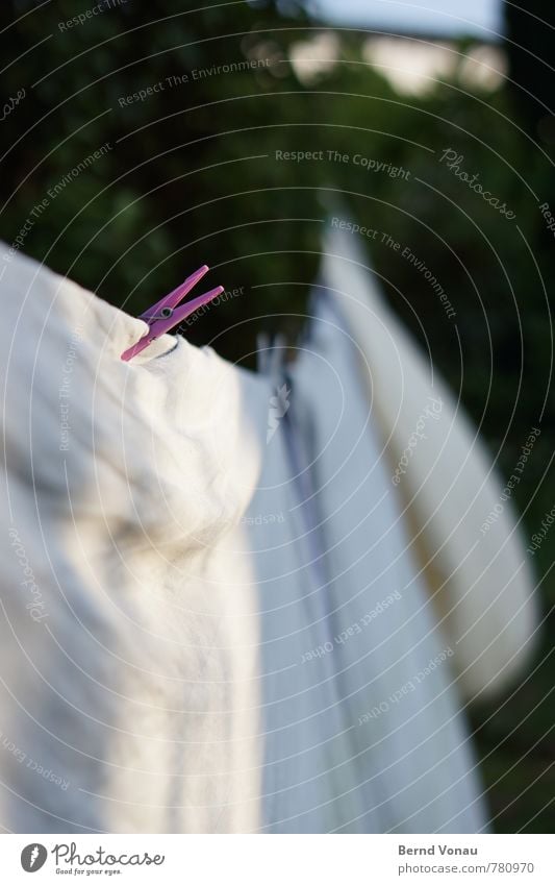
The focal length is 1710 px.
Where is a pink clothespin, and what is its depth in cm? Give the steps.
Location: (171, 312)
Edge pixels: (122, 357), (208, 269)
Size in pixels = sqrt((208 - 122)^2 + (357 - 269)^2) = 123 px
Physical size: about 7.0 cm
Distance from the camera = focal length * physical size / size in pixels = 1710 * 7.0 / 123 = 97.3 cm
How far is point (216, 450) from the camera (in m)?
1.022
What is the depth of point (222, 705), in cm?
102.4
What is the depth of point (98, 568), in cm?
96.4
